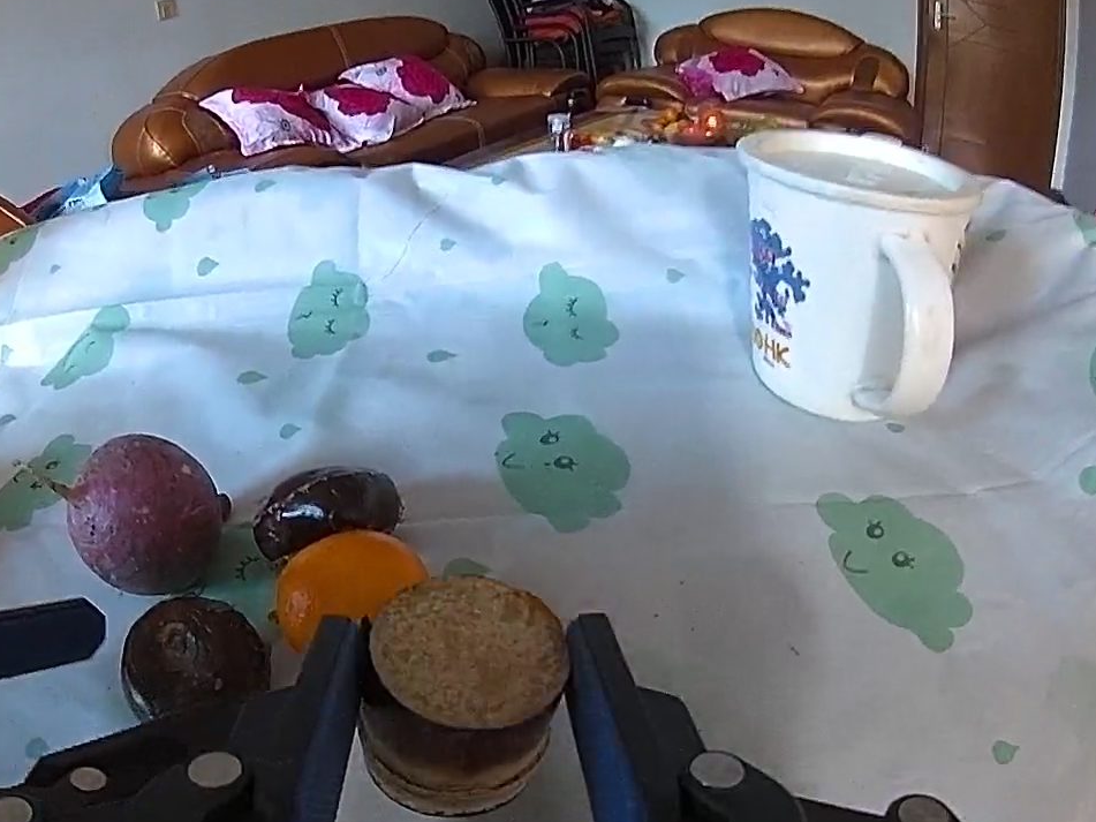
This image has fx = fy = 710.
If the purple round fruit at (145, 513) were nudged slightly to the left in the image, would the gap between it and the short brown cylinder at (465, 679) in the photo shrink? no
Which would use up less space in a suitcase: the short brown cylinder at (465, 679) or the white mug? the short brown cylinder
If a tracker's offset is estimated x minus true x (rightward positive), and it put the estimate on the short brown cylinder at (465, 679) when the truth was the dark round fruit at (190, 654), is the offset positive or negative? positive
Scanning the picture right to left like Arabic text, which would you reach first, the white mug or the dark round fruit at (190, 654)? the white mug
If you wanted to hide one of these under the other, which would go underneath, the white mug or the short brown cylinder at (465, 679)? the short brown cylinder
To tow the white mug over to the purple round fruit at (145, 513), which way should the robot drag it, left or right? left
